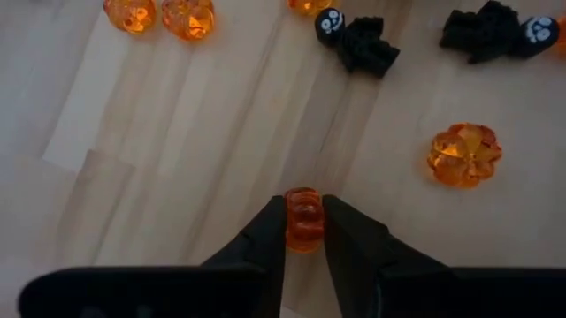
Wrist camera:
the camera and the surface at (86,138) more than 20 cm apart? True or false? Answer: False.
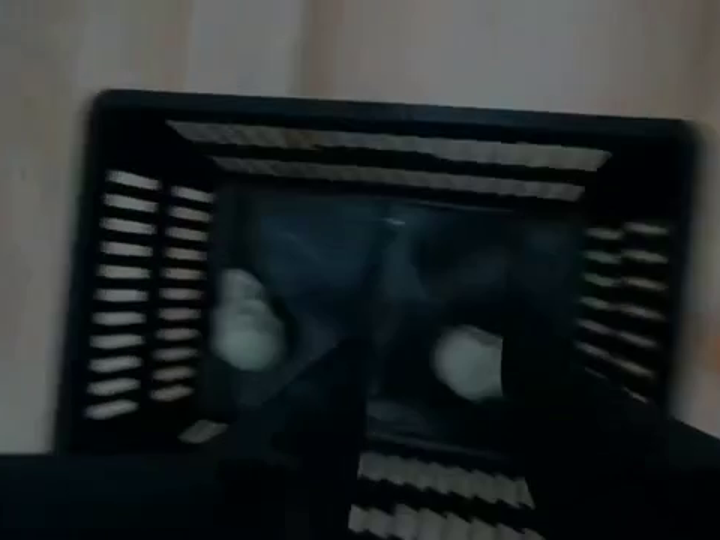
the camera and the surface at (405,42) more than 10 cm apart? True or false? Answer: True.
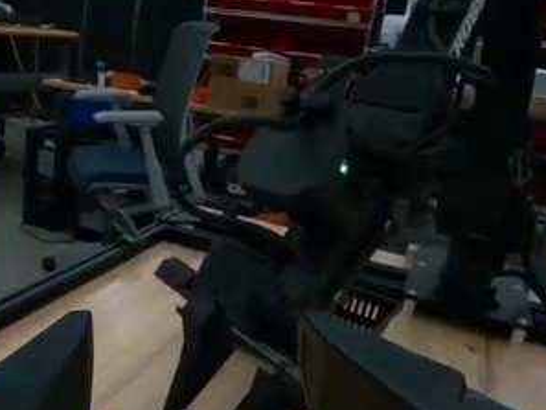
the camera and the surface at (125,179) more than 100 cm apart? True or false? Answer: True.
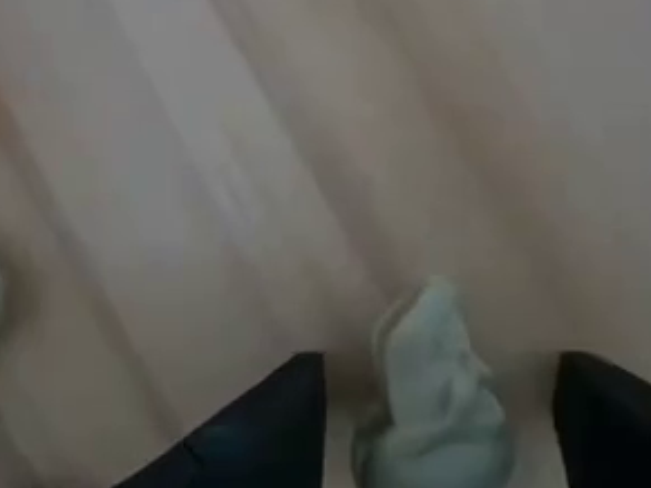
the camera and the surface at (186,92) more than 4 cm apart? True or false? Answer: True.
